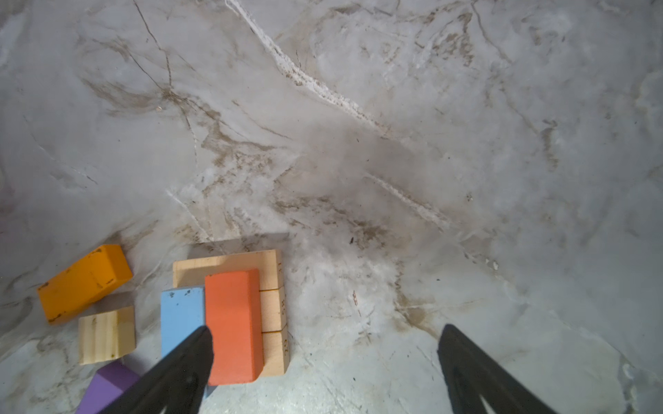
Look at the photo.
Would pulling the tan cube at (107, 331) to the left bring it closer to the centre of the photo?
no
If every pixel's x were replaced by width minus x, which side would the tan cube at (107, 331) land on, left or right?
right
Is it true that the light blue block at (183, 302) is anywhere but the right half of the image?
yes
